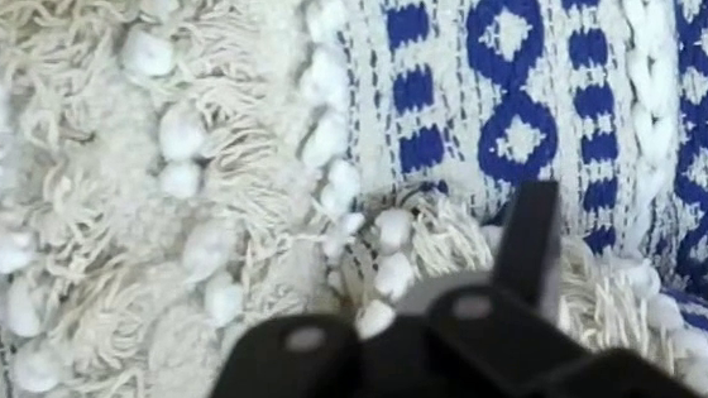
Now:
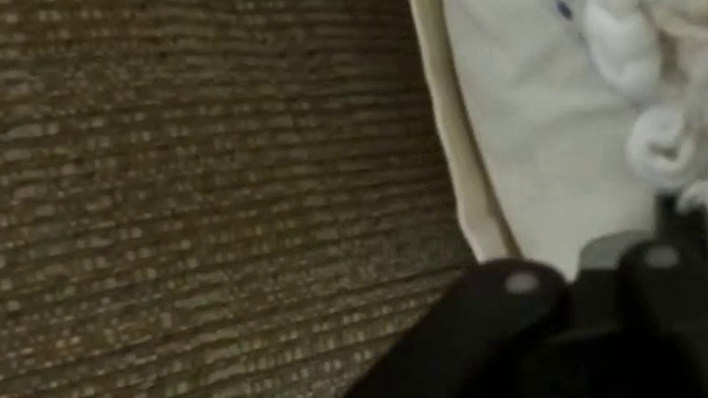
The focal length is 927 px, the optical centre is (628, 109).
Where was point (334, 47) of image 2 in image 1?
out of view
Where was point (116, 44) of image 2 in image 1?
out of view
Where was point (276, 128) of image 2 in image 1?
out of view
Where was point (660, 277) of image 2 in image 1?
on the gripper
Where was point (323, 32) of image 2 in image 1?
out of view
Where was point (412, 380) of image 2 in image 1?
on the gripper
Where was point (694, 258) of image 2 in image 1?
on the gripper
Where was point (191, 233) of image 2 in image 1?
out of view
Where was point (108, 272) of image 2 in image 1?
out of view
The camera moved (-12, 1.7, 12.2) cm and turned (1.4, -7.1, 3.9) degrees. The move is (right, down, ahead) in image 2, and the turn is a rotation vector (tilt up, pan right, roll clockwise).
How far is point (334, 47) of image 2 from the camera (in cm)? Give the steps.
Match in image 1: out of view, so can't triangulate
Depth by eye ≈ 20.8 cm
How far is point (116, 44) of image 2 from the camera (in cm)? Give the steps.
Match in image 1: out of view, so can't triangulate
Depth by eye ≈ 17.7 cm
